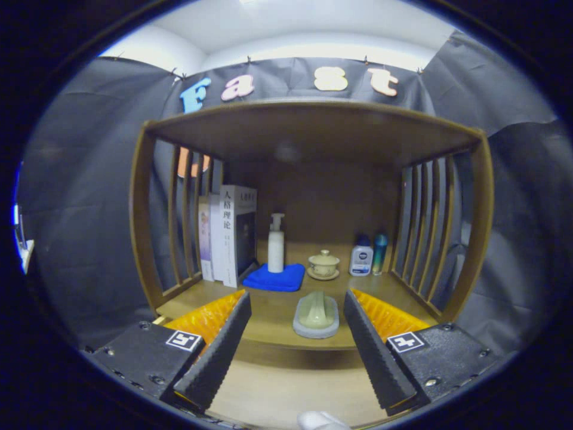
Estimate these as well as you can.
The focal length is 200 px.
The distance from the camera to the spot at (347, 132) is 0.290 m.
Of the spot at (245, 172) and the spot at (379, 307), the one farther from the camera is the spot at (245, 172).
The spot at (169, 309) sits 0.286 m from the camera.
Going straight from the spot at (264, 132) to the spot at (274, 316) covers 0.379 m.
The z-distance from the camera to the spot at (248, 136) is 0.338 m.
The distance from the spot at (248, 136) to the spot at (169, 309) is 0.408 m.
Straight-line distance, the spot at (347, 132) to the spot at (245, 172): 0.360 m.
